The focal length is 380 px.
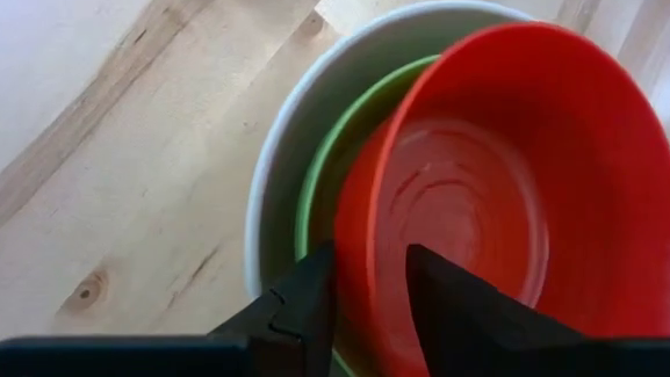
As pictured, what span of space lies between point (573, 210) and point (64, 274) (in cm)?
19.5

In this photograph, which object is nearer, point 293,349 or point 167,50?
point 293,349

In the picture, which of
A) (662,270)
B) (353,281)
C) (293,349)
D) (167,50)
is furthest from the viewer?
(167,50)

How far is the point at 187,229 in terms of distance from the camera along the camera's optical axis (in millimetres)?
152

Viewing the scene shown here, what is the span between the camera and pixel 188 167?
0.15 m

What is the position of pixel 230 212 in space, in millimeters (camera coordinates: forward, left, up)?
(159, 44, -10)

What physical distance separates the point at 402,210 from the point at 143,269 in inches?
4.01

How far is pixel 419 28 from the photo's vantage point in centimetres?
13.2

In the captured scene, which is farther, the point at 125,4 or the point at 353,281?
the point at 125,4

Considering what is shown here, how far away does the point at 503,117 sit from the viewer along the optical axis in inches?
5.54

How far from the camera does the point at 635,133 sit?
0.13 m

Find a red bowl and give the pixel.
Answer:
(509, 189)

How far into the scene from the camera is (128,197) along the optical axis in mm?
145

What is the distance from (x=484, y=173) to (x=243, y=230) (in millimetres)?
102

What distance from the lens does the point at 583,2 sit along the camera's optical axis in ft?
0.84

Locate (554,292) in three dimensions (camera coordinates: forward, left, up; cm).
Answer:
(14.8, -8.7, -4.2)

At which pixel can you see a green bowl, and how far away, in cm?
(316, 183), 11.7 cm

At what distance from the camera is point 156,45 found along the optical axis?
0.15 meters

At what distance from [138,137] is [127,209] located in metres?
0.03
